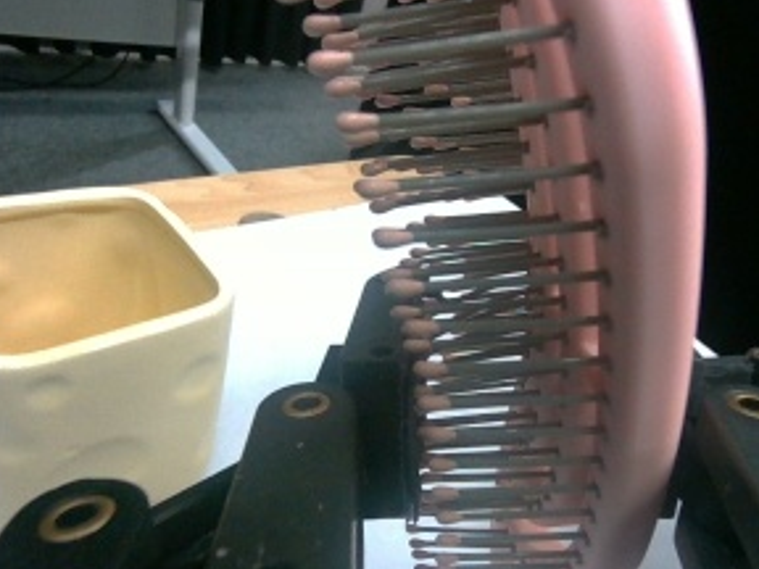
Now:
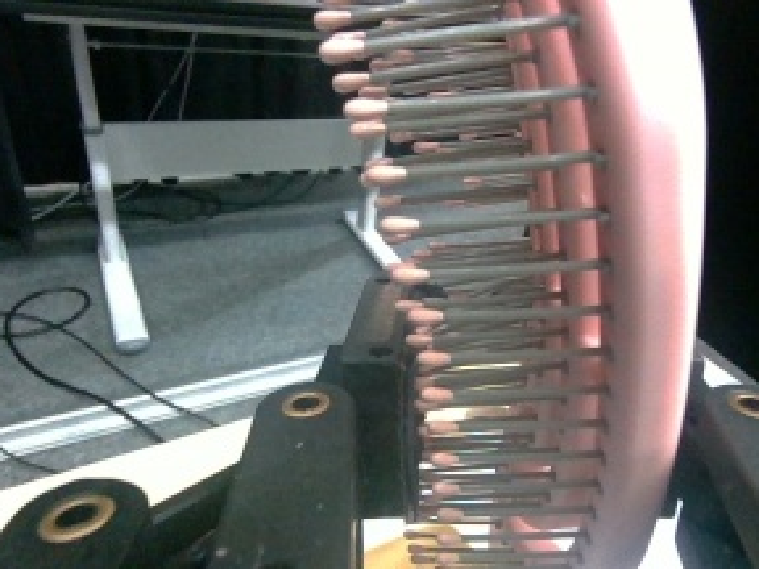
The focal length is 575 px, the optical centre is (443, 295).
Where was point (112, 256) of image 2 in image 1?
out of view
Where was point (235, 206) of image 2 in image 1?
[17, 84]
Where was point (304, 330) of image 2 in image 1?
hidden
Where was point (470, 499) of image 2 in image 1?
moved
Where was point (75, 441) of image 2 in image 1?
out of view
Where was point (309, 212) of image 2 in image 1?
[115, 99]
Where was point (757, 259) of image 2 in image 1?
hidden
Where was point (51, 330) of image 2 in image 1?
out of view
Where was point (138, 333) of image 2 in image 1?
out of view
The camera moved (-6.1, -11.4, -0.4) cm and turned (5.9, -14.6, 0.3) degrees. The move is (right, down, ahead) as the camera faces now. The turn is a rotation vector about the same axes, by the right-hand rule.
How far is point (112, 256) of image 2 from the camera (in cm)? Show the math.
Same point in image 1: out of view, so can't triangulate
Estimated depth ≈ 149.4 cm
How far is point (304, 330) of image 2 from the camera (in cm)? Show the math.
Same point in image 1: hidden, so can't triangulate
Estimated depth ≈ 146.6 cm
